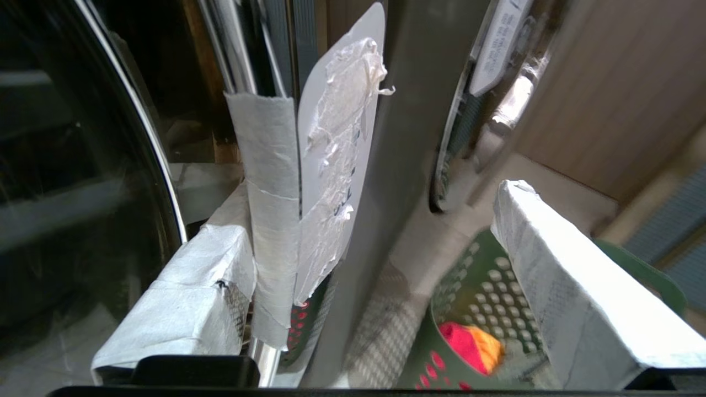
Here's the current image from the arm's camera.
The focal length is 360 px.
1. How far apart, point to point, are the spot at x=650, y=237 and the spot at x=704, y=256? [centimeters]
10.1 cm.
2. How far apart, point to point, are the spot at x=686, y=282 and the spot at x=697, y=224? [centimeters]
15.2 cm.
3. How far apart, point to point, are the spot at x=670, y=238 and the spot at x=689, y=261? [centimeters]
7.0 cm.
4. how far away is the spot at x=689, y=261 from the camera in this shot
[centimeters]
75.9 cm.
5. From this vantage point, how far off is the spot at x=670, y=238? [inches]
29.4 in.
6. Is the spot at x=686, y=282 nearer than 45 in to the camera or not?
Yep.
